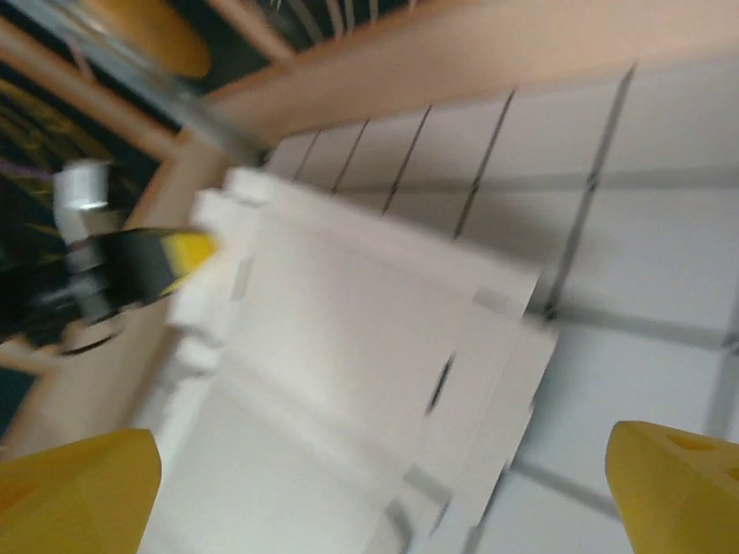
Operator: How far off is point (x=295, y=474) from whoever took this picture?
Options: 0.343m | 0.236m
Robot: 0.343m
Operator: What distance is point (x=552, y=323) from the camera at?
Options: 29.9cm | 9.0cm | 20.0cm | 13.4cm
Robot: 29.9cm
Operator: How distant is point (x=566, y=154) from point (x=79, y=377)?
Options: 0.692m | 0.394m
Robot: 0.692m
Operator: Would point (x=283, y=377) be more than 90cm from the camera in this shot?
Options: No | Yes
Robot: No
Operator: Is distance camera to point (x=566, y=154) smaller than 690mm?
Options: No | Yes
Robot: Yes
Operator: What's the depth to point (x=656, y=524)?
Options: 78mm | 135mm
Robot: 78mm
